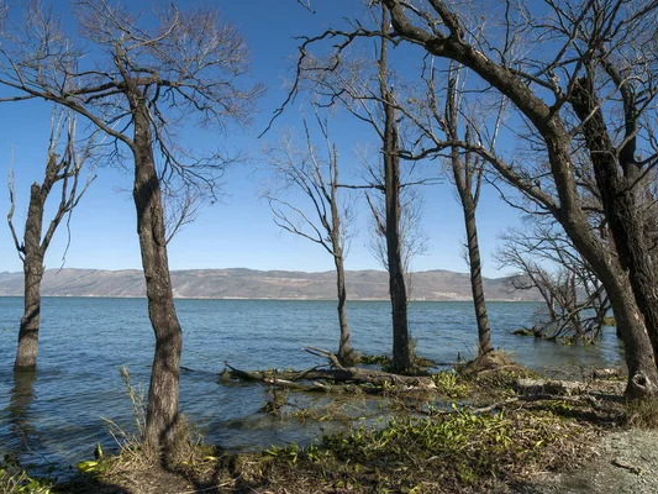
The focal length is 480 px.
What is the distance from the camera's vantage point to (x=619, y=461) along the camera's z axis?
4849 millimetres

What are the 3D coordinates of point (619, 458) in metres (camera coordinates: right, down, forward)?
(3.03, 2.21, 4.93)

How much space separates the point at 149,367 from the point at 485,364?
12.0 metres

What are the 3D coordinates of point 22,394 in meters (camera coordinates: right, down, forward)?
(-7.66, 3.70, 12.21)

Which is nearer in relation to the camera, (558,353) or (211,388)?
(211,388)

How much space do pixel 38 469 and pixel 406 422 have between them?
495cm

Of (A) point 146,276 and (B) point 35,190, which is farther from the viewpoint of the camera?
(B) point 35,190

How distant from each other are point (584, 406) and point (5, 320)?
186 feet

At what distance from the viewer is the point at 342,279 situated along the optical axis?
55.8 feet

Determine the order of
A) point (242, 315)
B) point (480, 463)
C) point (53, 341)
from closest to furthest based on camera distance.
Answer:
point (480, 463) → point (53, 341) → point (242, 315)

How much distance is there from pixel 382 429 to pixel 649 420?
3.37 metres

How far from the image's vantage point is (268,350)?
22617 millimetres

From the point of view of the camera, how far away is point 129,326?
136ft

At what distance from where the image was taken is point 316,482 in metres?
4.59

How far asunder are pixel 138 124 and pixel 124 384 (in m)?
9.31

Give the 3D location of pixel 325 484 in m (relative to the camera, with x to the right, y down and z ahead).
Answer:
(-0.03, 2.25, 4.54)

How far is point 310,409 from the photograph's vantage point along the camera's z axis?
8840 mm

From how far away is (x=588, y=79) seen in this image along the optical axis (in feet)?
23.9

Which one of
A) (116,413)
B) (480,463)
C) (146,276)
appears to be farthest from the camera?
(116,413)

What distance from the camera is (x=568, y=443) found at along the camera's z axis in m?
5.34

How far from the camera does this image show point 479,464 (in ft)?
15.7

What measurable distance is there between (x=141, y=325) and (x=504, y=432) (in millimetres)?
42945

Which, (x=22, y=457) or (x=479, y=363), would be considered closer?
(x=22, y=457)
